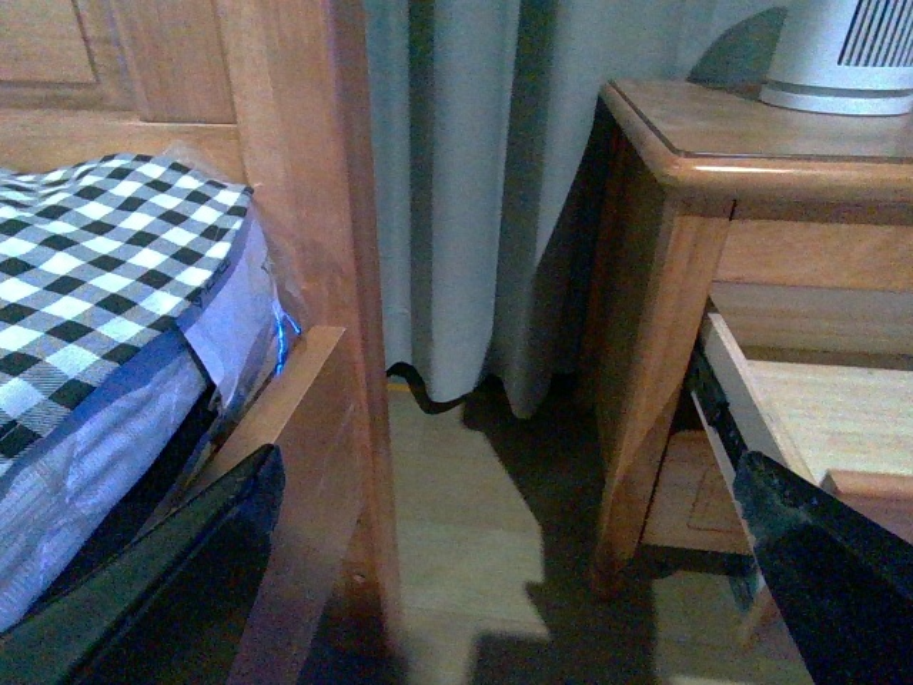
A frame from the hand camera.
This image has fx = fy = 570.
How far does the hand need to go straight ahead to be even with the checked blanket @ <100, 273> in centimeters? Roughly is fine. Number only. -> 13
If I wanted my jaws lined up with the bed frame post @ <321, 286>, how far would I slide sideways in centimeters? Roughly is fine. Number only. Positive means right. -> -9
My fingers vs the checked blanket @ <100, 273>: how far apart, left to right in centimeters? Roughly is fine. Number only. Use signs: + is right. -> -15
